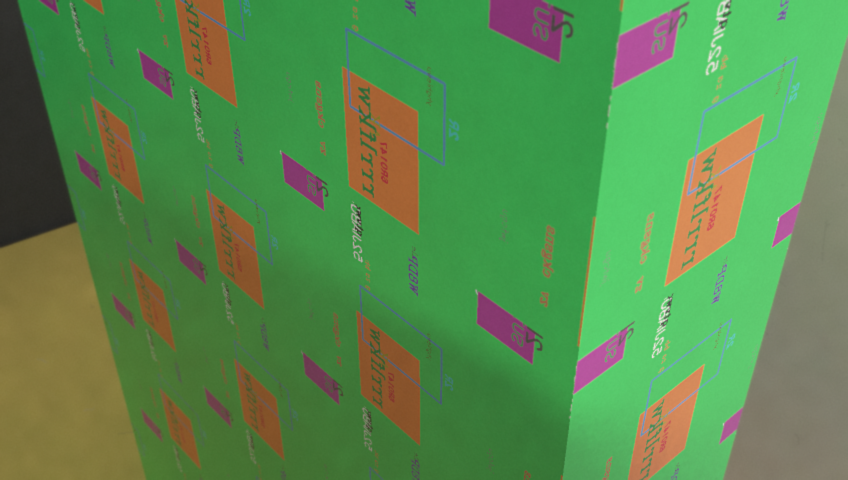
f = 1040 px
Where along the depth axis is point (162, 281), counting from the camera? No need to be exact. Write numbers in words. twenty-seven centimetres
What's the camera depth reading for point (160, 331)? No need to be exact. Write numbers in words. twenty-nine centimetres
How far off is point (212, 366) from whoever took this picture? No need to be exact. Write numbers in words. twenty-seven centimetres
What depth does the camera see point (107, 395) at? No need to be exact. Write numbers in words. forty-three centimetres
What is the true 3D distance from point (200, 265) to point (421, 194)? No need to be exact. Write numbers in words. ten centimetres
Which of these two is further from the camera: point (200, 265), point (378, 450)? point (200, 265)
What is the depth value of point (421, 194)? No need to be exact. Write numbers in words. sixteen centimetres
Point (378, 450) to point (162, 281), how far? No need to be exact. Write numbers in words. nine centimetres
